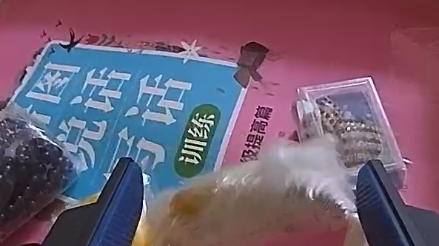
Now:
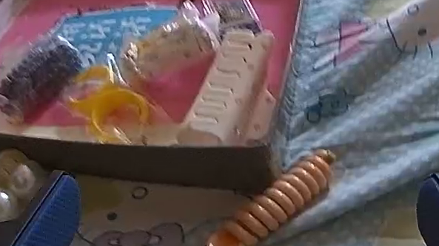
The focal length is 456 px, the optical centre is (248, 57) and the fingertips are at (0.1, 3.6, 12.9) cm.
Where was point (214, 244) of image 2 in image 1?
out of view
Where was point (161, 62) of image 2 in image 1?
[233, 236]
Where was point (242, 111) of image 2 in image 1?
out of view
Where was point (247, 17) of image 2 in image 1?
[383, 143]
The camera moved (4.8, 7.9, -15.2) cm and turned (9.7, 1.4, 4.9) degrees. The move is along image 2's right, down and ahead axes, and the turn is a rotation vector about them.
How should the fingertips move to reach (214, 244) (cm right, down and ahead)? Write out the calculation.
Match in image 1: out of view, so can't triangulate
Estimated depth: about 18.6 cm
Right of the camera: about -1.5 cm
Down from the camera: about 8.2 cm
From the fingertips = (right, down, depth) - fingertips = (-1.5, 8.2, 18.6) - (0.1, 3.6, 12.9) = (-1.6, 4.6, 5.7) cm
Between the fingers? no
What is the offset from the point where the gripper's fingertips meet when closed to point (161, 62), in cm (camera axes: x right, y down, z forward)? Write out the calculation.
Match in image 1: (233, 236)
Lens distortion: large, but it mostly cancels out here
Without the rotation = (233, 236) rotated by (-9.7, -1.4, -4.9) degrees = (240, 334)
Shift in y = 334 - 62 = 272 px
Pixels from centre = 334 - 57 = 277 px
Depth = (focal length * move down - pixels from centre * move ahead) / shift = (456 * 7.9 - 277 * (-15.2)) / 272 = (3602.4 - (-4210.4)) / 272 = 7812.8 / 272 = 28.7 cm
Right of the camera = (x - centre x) * depth / focal length = (161 - 248) * 28.7 / 456 = -5.5 cm
Down from the camera = (y - centre y) * depth / focal length = (62 - 57) * 28.7 / 456 = 0.3 cm
From the fingertips = (right, down, depth) - fingertips = (-5.5, 0.3, 28.7) - (0.1, 3.6, 12.9) = (-5.6, -3.3, 15.8) cm
Between the fingers? no
